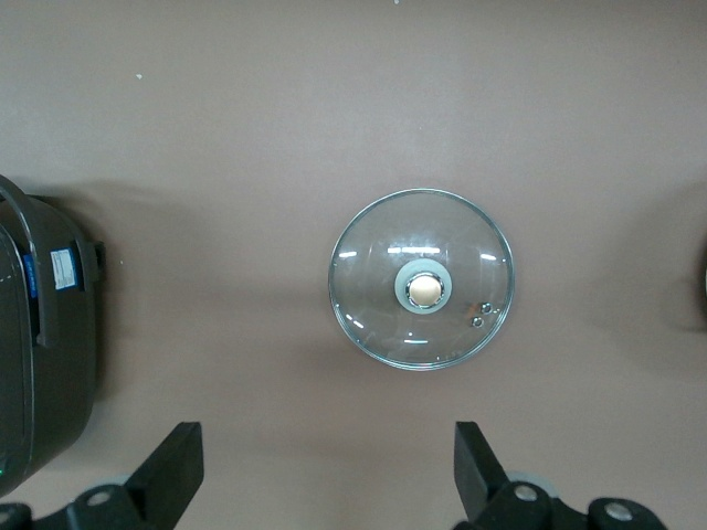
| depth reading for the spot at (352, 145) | 53.2 centimetres. |
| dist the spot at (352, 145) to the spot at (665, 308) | 44.6 centimetres. |
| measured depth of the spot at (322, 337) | 57.4 centimetres. |
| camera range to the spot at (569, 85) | 50.5 centimetres. |
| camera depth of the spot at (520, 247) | 53.9 centimetres. |
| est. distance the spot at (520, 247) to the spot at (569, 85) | 20.0 centimetres. |
